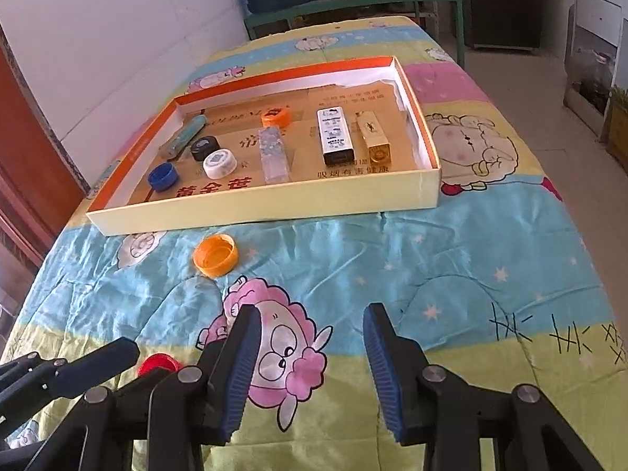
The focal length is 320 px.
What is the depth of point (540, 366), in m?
0.123
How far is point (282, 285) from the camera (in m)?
0.192
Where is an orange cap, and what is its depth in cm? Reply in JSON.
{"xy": [214, 256], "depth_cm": 21.3}
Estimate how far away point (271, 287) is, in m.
0.192
